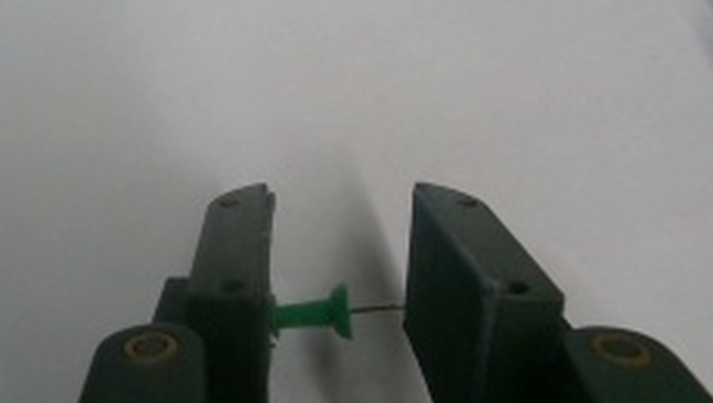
- 3D distance between pixel column 416, row 150 and pixel column 314, row 119 (m): 0.020
- pixel column 640, row 280 range from camera (m): 0.128
- distance camera to pixel column 17, row 323 (m): 0.118
- farther item, pixel column 131, row 302 vs pixel column 584, row 354: pixel column 131, row 302
- pixel column 314, row 119 z-depth (m): 0.131
- distance from pixel column 640, row 280 to pixel column 584, row 354 (m): 0.062
- lens-to-pixel column 416, row 150 distance (m): 0.131
- pixel column 540, row 249 depth value (m): 0.128
